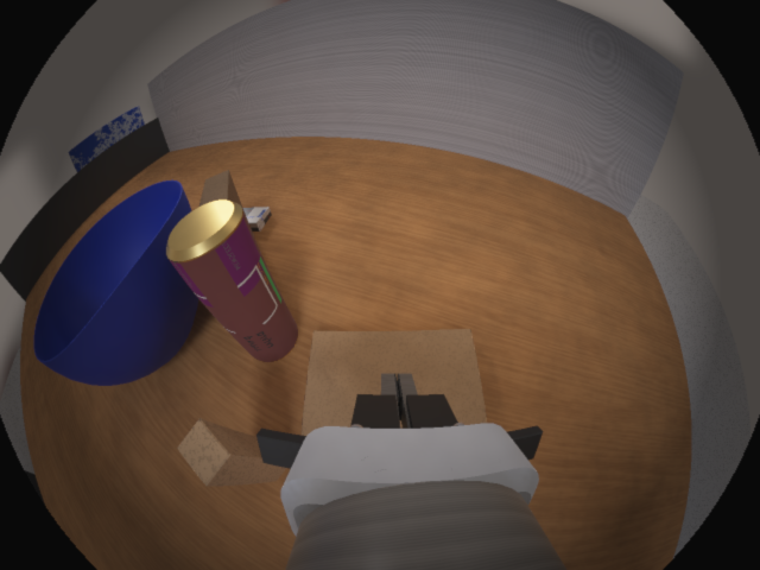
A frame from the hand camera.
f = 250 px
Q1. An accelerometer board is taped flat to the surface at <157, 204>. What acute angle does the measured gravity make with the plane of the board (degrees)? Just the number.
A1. 7

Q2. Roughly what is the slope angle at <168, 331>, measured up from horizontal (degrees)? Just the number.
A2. 66

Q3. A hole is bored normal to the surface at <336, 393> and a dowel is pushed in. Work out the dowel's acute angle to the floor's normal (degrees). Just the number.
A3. 0

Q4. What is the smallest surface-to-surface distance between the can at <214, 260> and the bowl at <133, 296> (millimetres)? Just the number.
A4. 26

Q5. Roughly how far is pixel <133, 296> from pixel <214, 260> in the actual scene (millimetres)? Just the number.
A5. 79

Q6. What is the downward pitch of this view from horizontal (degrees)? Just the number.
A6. 51

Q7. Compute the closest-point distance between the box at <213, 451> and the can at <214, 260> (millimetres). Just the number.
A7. 67

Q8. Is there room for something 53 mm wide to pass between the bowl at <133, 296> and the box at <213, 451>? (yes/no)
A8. Yes

